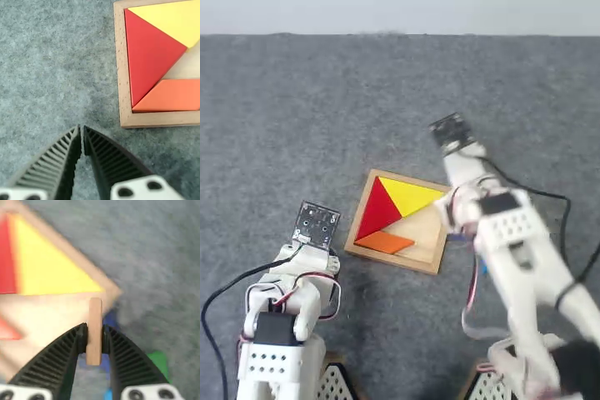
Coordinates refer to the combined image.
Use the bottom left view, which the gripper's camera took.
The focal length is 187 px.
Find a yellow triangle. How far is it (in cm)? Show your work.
Pixel: (48, 263)
Endpoints: (20, 293), (58, 249)
Apparent size = √((58 − 20)² + (293 − 249)²) = 58 px
Real size ≈ 4.9 cm
Distance from the camera = focal length × real size ÷ apparent size = 187 × 4.9 ÷ 58 = 15.8 cm
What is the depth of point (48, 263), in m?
0.160
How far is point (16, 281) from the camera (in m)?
0.158
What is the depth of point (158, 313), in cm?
17.5
